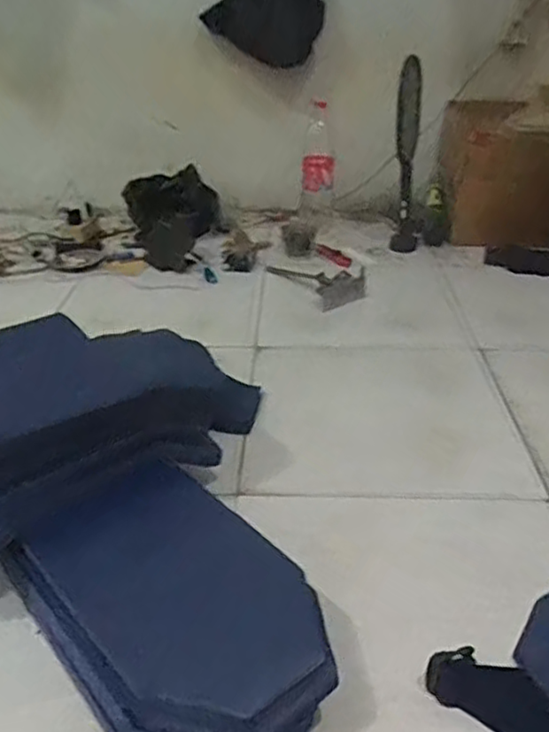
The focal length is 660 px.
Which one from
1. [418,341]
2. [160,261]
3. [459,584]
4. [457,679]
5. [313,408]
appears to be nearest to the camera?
[457,679]

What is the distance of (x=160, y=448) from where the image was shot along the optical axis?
694mm

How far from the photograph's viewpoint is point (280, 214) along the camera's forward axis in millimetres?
1877

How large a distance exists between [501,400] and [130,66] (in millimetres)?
1273

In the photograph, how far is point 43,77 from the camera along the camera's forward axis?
170.9 cm

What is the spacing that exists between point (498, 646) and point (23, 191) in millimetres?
1741

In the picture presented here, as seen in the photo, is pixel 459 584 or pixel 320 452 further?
pixel 320 452

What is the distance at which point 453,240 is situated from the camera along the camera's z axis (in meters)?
1.827

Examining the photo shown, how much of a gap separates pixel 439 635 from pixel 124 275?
3.465 feet

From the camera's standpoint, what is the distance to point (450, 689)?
1.935 ft

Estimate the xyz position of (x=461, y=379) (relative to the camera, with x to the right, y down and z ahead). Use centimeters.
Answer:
(31.0, 2.2, 109.1)

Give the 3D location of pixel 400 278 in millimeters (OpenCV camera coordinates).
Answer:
(271, -187, 1427)

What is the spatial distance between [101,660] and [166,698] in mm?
80

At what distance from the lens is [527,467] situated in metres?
0.884

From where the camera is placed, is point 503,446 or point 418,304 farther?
point 418,304

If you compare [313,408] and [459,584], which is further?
[313,408]

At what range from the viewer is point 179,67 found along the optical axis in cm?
179.9

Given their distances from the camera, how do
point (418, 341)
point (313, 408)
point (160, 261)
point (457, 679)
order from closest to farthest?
point (457, 679) → point (313, 408) → point (418, 341) → point (160, 261)

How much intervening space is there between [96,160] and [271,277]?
734 mm

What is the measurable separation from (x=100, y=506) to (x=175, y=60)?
1466mm

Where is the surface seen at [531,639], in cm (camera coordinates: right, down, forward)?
(25.4, 27.0, 63.8)

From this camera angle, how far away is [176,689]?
0.500m

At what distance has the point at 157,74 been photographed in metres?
1.805
